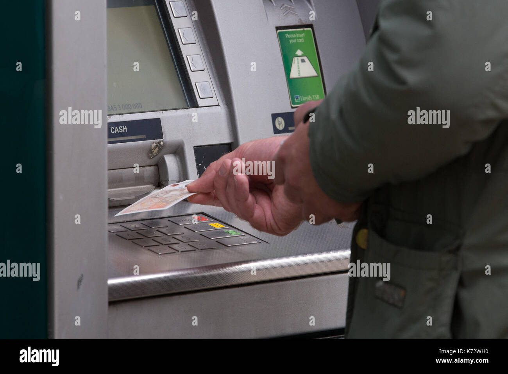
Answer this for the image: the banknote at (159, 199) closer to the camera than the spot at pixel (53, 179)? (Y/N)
N

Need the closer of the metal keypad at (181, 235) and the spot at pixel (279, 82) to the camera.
metal keypad at (181, 235)

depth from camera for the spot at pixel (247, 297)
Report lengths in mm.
851

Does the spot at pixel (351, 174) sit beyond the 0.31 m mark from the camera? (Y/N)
Y

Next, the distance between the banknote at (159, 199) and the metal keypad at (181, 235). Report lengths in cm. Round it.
5

